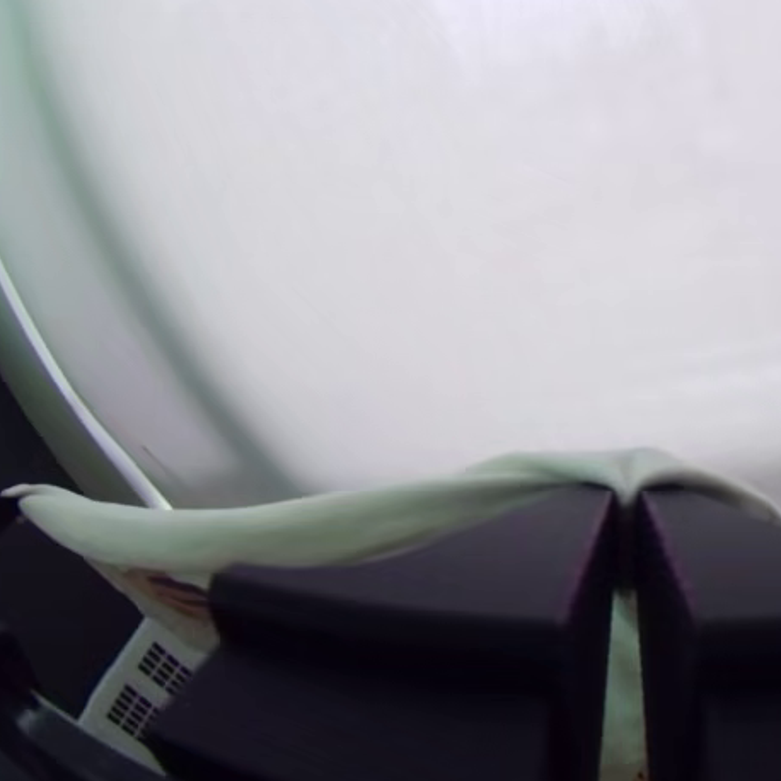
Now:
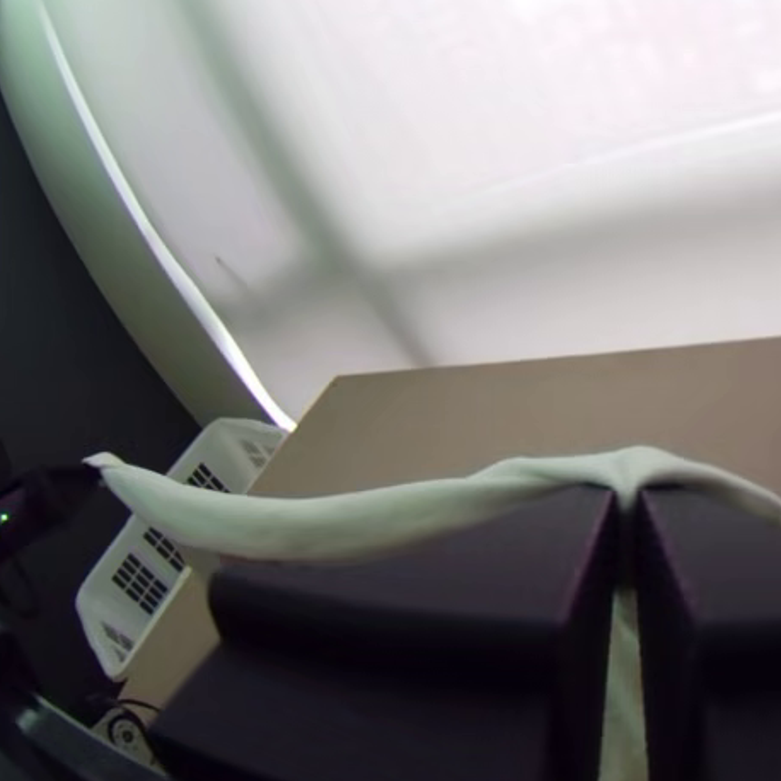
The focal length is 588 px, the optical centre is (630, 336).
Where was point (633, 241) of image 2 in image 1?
hidden
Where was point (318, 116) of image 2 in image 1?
[226, 342]
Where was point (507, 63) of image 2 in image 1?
[443, 328]
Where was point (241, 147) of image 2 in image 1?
[150, 350]
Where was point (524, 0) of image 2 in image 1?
[459, 254]
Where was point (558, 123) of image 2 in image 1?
[512, 400]
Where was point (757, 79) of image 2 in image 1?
[767, 370]
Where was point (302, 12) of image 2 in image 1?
[191, 221]
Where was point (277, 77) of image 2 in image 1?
[175, 288]
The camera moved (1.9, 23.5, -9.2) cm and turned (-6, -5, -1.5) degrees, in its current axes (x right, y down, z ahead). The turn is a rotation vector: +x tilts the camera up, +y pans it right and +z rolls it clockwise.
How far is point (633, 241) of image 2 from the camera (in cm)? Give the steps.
Match in image 1: hidden, so can't triangulate
Estimated depth ~ 68.1 cm
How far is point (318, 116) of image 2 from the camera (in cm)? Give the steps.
Match in image 1: (226, 342)
Lens distortion: too large to triangulate
Estimated depth ~ 67.3 cm
